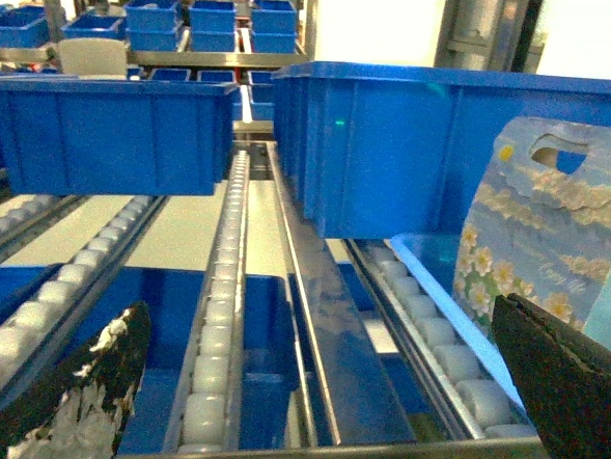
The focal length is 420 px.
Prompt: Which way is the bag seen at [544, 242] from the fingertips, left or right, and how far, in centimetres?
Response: 15.9 to the right

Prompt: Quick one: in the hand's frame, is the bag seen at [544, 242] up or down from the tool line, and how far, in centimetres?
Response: 8.1 down

